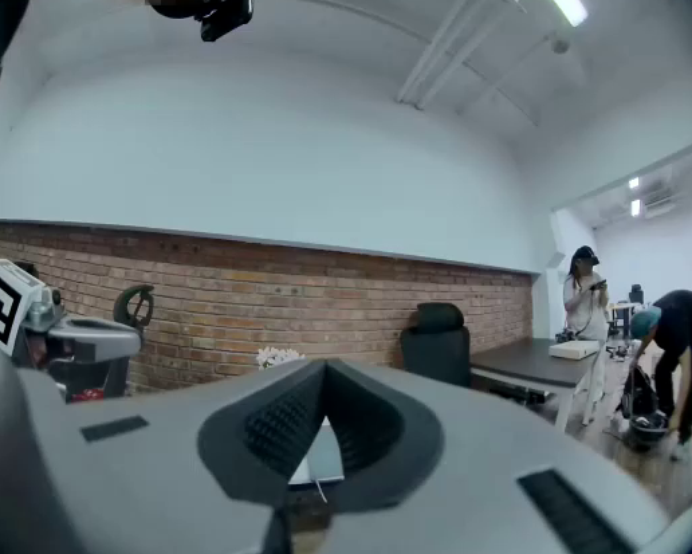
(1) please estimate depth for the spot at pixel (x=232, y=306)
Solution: ~91.7 centimeters.
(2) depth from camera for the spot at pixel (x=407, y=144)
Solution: ~129.1 centimeters.
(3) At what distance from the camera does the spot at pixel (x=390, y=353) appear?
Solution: ~119.7 centimeters.
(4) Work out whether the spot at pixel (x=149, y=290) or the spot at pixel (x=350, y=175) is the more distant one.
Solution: The spot at pixel (x=350, y=175).
